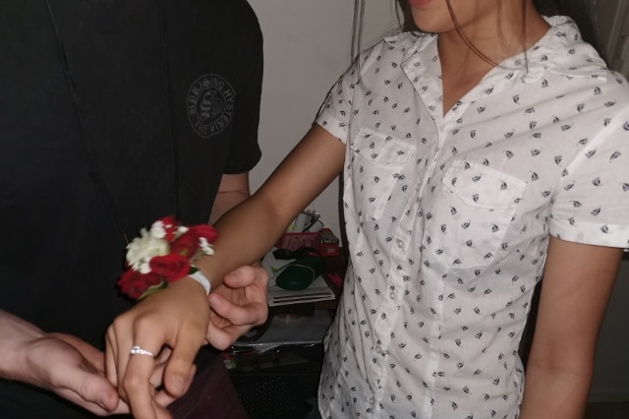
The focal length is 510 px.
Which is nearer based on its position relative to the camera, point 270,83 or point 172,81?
point 172,81

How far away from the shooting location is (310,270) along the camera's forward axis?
1.68m

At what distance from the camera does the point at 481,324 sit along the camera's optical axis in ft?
3.03

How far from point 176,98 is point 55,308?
437 millimetres

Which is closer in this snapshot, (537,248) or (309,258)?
(537,248)

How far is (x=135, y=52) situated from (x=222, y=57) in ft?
0.62

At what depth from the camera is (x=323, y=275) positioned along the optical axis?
1759mm

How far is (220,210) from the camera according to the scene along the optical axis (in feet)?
3.94

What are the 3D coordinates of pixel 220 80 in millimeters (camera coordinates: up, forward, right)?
(266, 1053, -193)

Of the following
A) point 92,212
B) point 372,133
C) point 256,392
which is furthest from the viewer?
point 256,392

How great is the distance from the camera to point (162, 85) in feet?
3.17

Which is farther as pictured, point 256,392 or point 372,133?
point 256,392

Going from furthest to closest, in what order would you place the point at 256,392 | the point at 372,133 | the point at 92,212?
1. the point at 256,392
2. the point at 372,133
3. the point at 92,212

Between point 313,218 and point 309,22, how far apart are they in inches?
27.5

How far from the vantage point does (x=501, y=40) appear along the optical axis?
932 millimetres

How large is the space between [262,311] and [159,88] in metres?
0.46

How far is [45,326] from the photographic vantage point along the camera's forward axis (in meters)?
0.89

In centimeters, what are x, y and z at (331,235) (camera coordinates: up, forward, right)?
(-10, 192, 6)

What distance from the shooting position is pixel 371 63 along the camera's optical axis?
113 cm

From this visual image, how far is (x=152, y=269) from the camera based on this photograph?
2.50 feet

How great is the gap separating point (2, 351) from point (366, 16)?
1.47m

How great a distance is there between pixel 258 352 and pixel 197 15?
1.01 m

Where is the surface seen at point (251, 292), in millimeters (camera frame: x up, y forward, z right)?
(-145, 896, -111)
